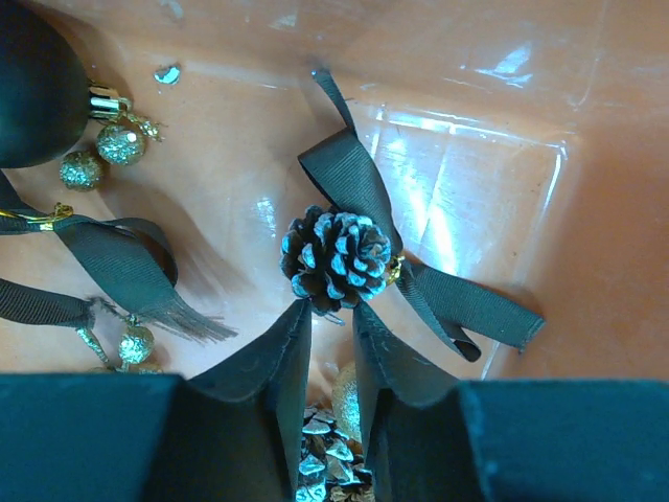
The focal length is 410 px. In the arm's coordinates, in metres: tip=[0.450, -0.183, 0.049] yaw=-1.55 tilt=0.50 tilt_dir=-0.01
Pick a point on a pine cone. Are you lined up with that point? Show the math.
Pine cone: at (336, 258)
Going straight down, the gripper lands at: (330, 307)
Gap right in the image ≈ 0.001 m
Gap up in the image ≈ 0.022 m
Image right, in the arm's axes = (cos(yaw), sin(yaw)) = (cos(-1.55), sin(-1.55)) = (0.021, -1.000)
Image up, in the arm's axes = (-sin(yaw), cos(yaw)) = (1.000, 0.021)
Move = gap right × image right + gap up × image up = 0.001 × (0.021, -1.000) + 0.022 × (1.000, 0.021) = (0.022, -0.001) m
Goal = tip + move = (0.450, -0.183) + (0.022, -0.001) = (0.472, -0.184) m
Distance to move = √(0.022² + (-0.001)²) = 0.022 m
Lined up (within 0.02 m)? 0.022 ≥ 0.02, so no
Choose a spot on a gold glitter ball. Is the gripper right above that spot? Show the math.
Gold glitter ball: at (121, 143)
Going straight down, the gripper lands at: (330, 307)
Gap right in the image ≈ -0.074 m
Gap up in the image ≈ 0.056 m
Image right, in the arm's axes = (cos(yaw), sin(yaw)) = (cos(-1.55), sin(-1.55)) = (0.021, -1.000)
Image up, in the arm's axes = (-sin(yaw), cos(yaw)) = (1.000, 0.021)
Move = gap right × image right + gap up × image up = -0.074 × (0.021, -1.000) + 0.056 × (1.000, 0.021) = (0.054, 0.075) m
Goal = tip + move = (0.450, -0.183) + (0.054, 0.075) = (0.504, -0.108) m
Distance to move = √(0.054² + 0.075²) = 0.092 m
Lined up (within 0.02 m)? 0.092 ≥ 0.02, so no
